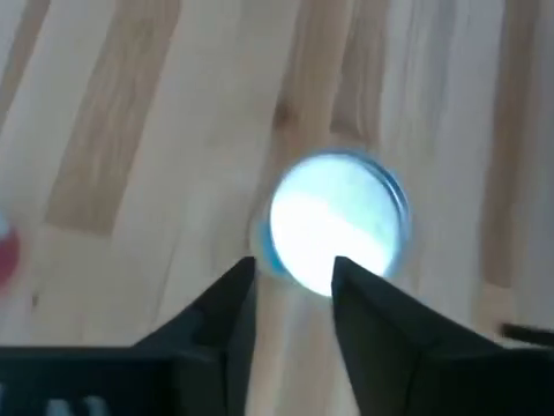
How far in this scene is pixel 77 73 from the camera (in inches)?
9.24

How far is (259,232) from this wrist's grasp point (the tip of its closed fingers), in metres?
0.133

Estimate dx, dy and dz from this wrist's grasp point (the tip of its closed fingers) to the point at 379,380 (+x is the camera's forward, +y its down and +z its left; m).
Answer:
(-0.037, 0.014, -0.015)

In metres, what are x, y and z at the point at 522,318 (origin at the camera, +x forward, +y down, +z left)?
(0.265, 0.077, -0.171)

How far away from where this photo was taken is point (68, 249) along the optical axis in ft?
0.711

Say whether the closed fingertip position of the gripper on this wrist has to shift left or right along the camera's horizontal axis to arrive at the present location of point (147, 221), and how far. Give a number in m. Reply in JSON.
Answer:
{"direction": "left", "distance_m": 0.087}

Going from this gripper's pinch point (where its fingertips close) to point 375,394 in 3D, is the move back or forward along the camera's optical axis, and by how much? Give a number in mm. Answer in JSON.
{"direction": "back", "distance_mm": 35}

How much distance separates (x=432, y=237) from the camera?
26.2cm

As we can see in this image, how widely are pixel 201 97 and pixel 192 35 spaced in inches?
1.84

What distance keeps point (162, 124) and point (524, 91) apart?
0.279m

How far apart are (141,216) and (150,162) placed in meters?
0.036

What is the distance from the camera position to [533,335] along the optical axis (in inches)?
10.38

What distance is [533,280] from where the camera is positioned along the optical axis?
271mm

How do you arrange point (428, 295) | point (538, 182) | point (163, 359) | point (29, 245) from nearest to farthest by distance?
point (163, 359), point (29, 245), point (428, 295), point (538, 182)

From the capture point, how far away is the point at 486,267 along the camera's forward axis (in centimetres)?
26.6

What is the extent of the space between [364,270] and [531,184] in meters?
0.257

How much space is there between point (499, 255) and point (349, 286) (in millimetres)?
232

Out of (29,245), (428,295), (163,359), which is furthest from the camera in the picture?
(428,295)

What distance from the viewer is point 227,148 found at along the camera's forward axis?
0.246 metres

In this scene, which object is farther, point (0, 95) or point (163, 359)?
point (0, 95)

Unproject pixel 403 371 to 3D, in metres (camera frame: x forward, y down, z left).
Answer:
(0.063, 0.028, -0.021)

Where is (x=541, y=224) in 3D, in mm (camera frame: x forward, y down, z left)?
(281, 12, -196)

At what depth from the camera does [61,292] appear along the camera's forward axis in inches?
8.35

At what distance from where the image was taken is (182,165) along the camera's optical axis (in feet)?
0.782

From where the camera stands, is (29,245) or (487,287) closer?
(29,245)

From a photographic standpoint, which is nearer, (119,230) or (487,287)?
(119,230)

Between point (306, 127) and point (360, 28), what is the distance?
0.092 metres
